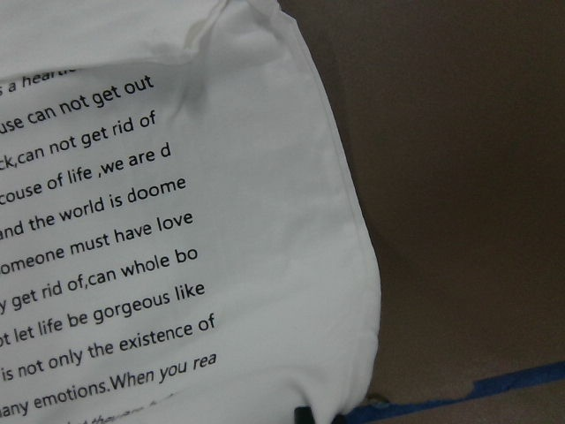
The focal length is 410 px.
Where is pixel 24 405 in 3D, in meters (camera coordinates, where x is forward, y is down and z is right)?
(0.243, 0.116, -0.155)

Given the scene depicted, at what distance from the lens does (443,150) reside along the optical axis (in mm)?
246

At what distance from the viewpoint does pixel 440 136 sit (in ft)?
0.808

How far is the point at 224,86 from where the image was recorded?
24.5 cm

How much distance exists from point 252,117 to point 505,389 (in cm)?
22.0

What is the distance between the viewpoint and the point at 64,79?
250mm

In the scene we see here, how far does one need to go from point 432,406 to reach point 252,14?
0.844ft

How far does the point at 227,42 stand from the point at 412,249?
0.166m

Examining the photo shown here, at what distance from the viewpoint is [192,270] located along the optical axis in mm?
243

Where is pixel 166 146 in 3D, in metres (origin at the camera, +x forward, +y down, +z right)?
(0.245, -0.039, -0.070)

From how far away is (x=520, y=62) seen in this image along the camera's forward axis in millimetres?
243

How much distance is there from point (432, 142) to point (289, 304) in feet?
0.424

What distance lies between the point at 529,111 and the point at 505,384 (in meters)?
0.162

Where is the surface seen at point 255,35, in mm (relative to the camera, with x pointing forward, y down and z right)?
(244, -104, -17)

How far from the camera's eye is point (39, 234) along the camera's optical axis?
248 mm

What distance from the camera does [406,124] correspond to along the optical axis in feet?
0.815

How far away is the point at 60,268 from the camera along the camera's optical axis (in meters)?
0.248

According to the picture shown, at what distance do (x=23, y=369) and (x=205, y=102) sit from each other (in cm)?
19.5
